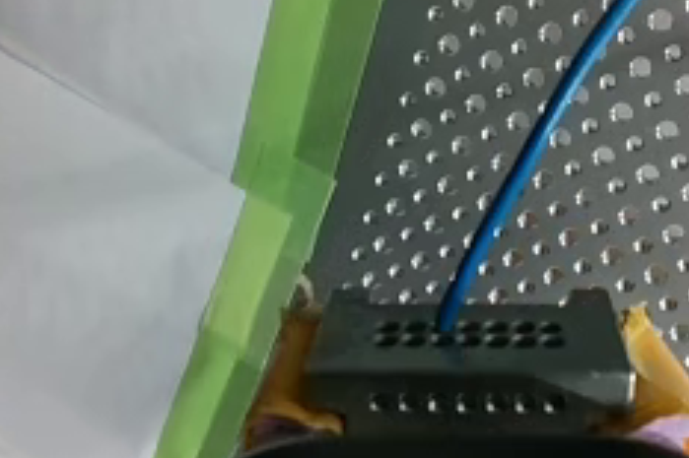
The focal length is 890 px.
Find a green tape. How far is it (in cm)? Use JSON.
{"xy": [314, 57], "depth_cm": 40.5}
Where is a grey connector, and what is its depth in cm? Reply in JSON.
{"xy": [471, 353], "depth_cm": 11.6}
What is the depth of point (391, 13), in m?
0.389
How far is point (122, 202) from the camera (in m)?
0.462
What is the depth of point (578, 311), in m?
0.125
